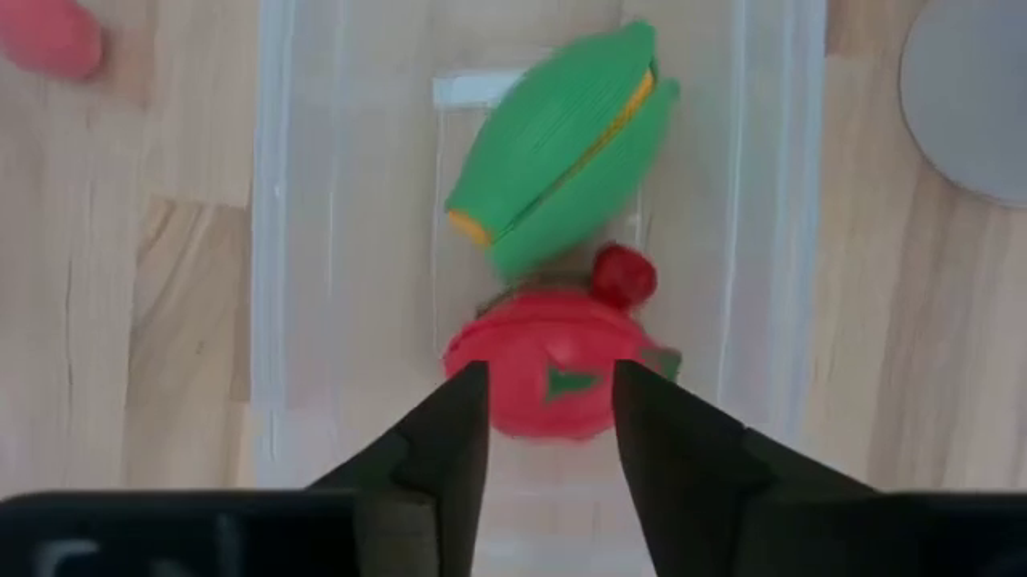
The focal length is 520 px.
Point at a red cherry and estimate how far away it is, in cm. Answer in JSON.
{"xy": [621, 266], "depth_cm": 17.1}
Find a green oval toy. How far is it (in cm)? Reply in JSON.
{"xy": [562, 154], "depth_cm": 14.9}
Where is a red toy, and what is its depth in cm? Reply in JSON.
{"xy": [551, 337], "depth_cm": 15.3}
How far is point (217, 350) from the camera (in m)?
0.211
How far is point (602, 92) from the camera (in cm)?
15.2
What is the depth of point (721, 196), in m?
0.194
